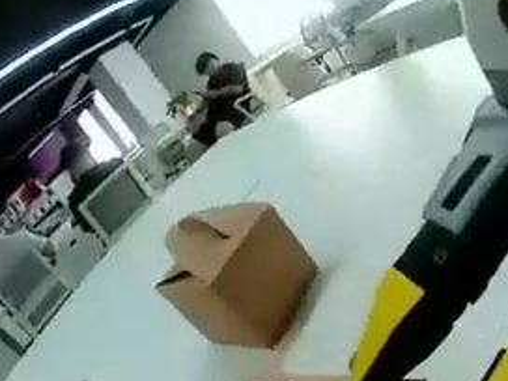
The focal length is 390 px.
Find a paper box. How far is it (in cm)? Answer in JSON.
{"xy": [241, 273], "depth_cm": 31.0}
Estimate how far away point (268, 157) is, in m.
0.795
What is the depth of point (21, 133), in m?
4.526
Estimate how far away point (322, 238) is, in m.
0.417
